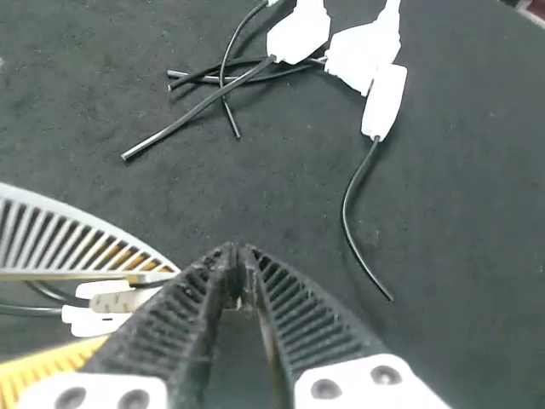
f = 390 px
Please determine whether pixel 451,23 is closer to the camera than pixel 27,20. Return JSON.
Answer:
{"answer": false}
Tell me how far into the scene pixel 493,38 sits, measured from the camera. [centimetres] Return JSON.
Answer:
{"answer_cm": 35.1}
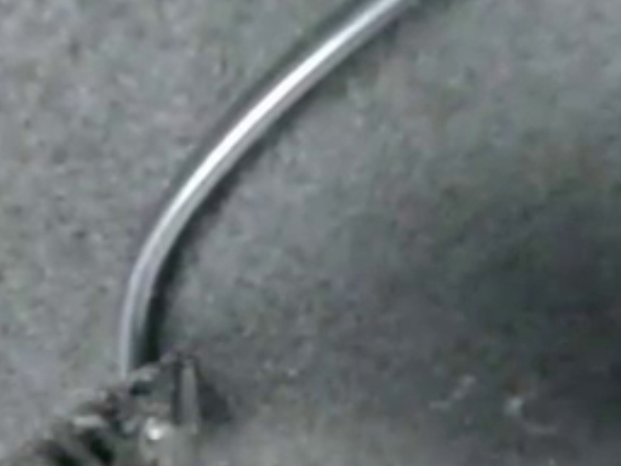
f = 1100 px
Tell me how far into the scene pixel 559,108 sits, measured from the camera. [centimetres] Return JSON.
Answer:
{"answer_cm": 10.7}
